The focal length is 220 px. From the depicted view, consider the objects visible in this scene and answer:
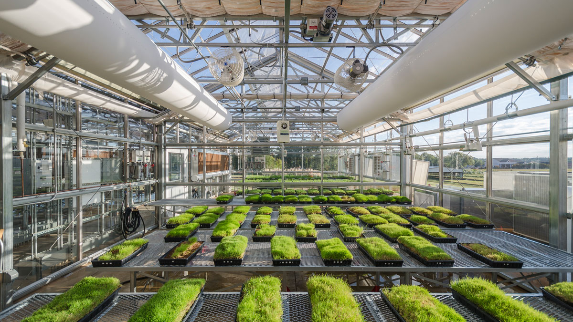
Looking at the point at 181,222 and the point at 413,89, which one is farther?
the point at 181,222

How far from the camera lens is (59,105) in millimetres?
4367

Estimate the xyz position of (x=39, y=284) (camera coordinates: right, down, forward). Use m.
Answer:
(-4.12, 2.07, 3.76)

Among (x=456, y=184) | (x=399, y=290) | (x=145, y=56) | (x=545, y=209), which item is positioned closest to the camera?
(x=399, y=290)

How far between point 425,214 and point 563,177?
194 centimetres

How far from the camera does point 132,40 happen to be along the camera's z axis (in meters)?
2.15

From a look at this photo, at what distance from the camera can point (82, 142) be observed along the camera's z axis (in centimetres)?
474

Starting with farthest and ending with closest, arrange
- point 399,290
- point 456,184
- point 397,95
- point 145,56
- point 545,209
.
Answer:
point 456,184 > point 545,209 > point 397,95 > point 145,56 > point 399,290

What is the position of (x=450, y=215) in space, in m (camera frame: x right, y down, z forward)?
(2.94, 0.99, 4.04)

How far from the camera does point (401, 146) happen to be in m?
6.66

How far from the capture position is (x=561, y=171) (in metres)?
3.40

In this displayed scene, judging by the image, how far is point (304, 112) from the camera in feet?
31.0

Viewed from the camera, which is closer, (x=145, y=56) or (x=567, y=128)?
(x=145, y=56)

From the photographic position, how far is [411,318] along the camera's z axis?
4.92 feet

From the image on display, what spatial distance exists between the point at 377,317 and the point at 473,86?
5.43 metres

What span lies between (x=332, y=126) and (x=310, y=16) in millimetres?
7214

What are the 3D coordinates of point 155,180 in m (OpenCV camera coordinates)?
(-3.86, 0.58, 6.64)

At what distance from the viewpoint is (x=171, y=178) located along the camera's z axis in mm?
7289

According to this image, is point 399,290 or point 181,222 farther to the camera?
point 181,222

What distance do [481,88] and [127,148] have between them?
806 cm

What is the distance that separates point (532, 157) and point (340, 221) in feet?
11.6

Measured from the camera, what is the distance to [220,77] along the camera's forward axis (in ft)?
10.2

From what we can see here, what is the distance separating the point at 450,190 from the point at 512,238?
2191 mm
